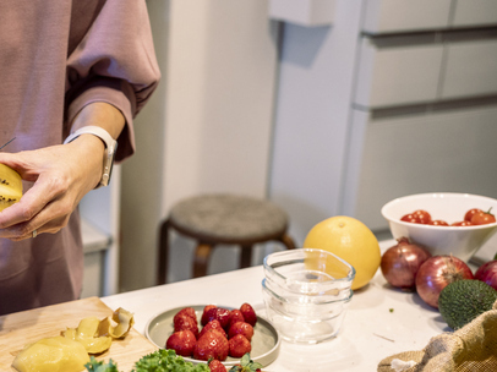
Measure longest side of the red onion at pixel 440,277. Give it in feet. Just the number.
0.2
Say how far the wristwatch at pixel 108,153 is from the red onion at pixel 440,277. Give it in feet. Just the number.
1.4
